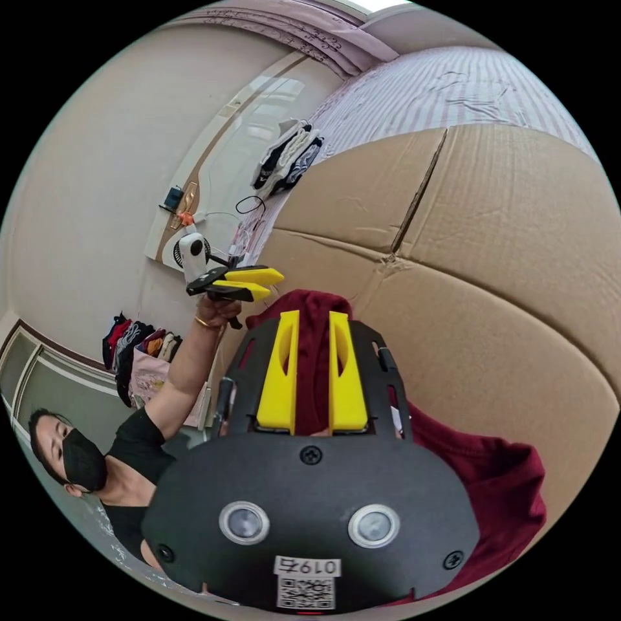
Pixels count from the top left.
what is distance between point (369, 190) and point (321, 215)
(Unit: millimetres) They're about 107mm apart.
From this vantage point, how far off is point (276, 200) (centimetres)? I'd estimate 62.4cm.
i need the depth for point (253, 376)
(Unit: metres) I'd estimate 0.074m.
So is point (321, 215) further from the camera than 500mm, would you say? no
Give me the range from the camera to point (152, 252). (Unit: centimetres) I'd say 78.9cm.
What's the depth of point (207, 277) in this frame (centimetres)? Roughly 27.2cm from the viewpoint.
